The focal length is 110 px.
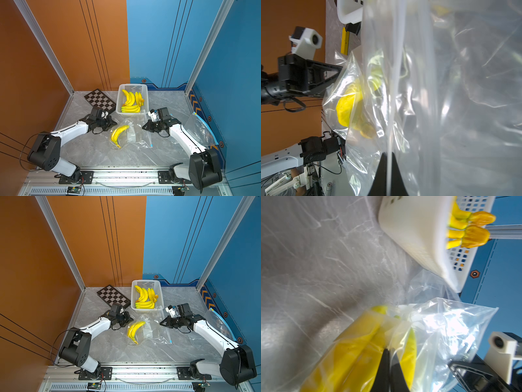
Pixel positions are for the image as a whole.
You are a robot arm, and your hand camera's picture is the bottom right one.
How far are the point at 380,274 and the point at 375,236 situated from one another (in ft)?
0.18

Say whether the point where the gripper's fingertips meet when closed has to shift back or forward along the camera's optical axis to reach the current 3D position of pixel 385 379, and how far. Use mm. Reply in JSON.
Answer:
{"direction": "back", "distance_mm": 32}

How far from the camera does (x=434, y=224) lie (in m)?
0.07

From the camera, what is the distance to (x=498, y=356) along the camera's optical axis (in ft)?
0.76

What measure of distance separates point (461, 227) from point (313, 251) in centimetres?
25.7

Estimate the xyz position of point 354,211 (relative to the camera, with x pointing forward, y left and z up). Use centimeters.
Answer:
(12.7, 4.4, 9.1)

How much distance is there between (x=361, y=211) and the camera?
0.439 feet

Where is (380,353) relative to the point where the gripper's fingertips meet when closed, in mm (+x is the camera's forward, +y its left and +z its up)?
(3, 9, -1)

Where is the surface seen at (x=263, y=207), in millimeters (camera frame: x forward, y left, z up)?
(77, 94, 59)

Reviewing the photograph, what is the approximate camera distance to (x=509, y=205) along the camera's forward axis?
17.93 inches

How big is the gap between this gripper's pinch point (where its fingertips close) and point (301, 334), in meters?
0.10

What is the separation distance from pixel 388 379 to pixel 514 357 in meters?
0.29

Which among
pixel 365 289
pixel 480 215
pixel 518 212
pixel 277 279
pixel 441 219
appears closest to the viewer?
pixel 441 219

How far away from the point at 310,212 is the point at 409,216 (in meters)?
0.09

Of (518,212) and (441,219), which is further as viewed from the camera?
(518,212)

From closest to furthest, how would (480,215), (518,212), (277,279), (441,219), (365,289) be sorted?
1. (441,219)
2. (277,279)
3. (365,289)
4. (480,215)
5. (518,212)

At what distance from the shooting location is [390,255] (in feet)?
0.64

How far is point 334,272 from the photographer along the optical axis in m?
0.13

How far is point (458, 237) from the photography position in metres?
0.22

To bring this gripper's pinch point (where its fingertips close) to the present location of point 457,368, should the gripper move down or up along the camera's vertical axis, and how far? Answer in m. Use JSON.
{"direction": "down", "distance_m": 0.096}

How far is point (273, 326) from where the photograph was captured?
0.10m

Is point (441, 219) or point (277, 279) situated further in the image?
point (277, 279)

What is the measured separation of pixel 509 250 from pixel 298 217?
0.84 meters

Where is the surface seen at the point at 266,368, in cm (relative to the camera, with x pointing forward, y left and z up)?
(10.7, 12.2, -6.9)

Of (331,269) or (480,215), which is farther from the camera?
(480,215)

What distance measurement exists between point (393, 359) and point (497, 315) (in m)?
0.72

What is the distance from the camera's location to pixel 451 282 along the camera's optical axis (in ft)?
0.47
